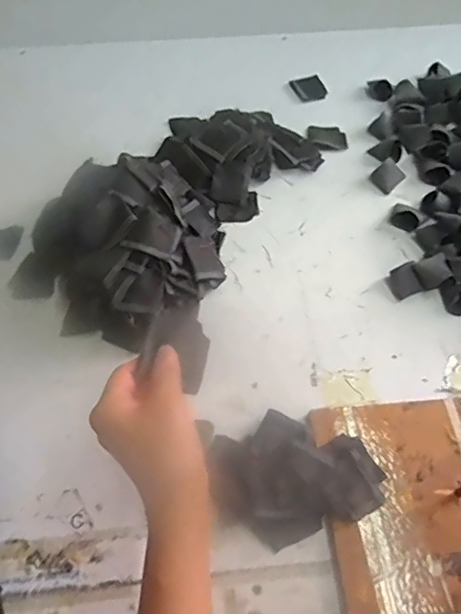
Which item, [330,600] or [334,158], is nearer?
[330,600]

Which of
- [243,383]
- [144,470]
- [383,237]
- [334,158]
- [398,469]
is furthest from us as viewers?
[334,158]

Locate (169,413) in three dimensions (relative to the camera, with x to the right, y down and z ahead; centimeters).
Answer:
(-4.0, 6.9, 33.8)

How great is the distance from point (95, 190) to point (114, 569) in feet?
1.221

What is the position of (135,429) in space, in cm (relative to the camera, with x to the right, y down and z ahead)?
(-6.1, 7.8, 33.0)

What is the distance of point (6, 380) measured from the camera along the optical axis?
0.531 m

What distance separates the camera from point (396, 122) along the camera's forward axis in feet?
2.417

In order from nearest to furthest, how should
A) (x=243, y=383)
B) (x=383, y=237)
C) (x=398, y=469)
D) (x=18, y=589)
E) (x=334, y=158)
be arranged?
1. (x=18, y=589)
2. (x=398, y=469)
3. (x=243, y=383)
4. (x=383, y=237)
5. (x=334, y=158)

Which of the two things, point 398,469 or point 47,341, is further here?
point 47,341

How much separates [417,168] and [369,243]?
15.0 cm

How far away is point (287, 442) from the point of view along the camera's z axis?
1.567 ft

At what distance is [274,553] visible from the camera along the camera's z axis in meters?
0.456

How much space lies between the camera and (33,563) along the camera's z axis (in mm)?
446

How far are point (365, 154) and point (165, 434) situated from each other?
0.557 metres

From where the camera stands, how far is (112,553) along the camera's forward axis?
45.2 centimetres

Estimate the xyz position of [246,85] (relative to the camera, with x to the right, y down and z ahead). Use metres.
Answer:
(0.025, -0.348, 0.814)

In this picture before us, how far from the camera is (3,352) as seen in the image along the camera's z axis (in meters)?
0.549

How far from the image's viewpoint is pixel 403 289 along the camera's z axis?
1.985 ft

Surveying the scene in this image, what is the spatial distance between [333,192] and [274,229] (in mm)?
108

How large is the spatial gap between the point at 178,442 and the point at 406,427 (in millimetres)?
273

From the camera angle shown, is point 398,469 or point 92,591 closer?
point 92,591

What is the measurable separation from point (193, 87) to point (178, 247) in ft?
1.191

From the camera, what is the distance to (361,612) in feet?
1.391
